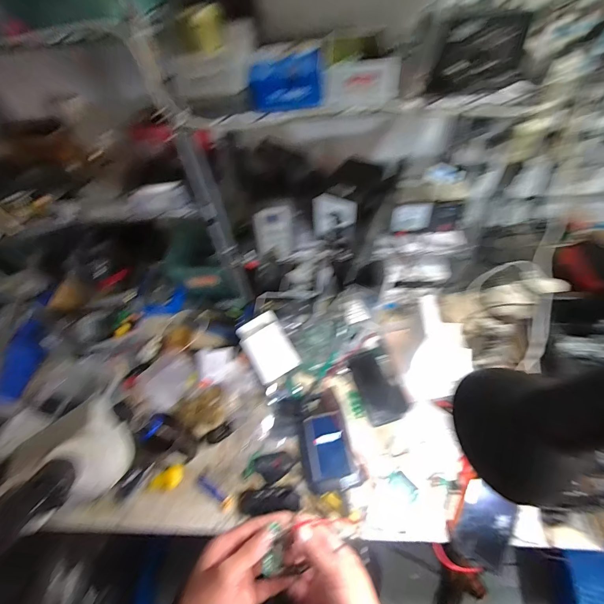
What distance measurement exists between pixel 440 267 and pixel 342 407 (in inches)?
14.82

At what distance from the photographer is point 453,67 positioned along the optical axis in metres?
0.411

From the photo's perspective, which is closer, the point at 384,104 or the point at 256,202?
the point at 384,104

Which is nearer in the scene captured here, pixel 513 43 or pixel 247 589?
pixel 247 589

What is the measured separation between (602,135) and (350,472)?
90.1 cm

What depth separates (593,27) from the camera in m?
0.543

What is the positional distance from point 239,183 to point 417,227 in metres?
0.454

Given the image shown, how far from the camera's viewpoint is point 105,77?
2.128 feet

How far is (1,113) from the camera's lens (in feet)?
2.579

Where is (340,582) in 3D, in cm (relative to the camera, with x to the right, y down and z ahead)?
(3.8, 28.1, 30.7)

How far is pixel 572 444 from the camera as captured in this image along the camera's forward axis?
241 mm

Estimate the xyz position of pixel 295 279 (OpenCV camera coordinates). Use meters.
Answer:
(-0.020, -0.063, 0.871)

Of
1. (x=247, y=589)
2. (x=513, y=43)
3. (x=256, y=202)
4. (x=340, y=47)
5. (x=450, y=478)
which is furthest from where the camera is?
(x=256, y=202)

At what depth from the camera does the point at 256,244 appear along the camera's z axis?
2.201 ft

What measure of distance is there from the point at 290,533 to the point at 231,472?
12.43 inches

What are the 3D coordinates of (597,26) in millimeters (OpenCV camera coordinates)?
(520, -486, 542)

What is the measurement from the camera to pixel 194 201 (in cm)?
60.3

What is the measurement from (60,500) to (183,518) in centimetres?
30.7

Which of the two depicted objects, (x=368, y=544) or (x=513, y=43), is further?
(x=368, y=544)

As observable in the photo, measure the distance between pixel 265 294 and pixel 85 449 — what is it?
1.647ft

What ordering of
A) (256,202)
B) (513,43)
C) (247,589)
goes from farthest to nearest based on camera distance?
(256,202), (513,43), (247,589)

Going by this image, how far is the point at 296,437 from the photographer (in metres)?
0.640

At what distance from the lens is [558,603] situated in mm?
962
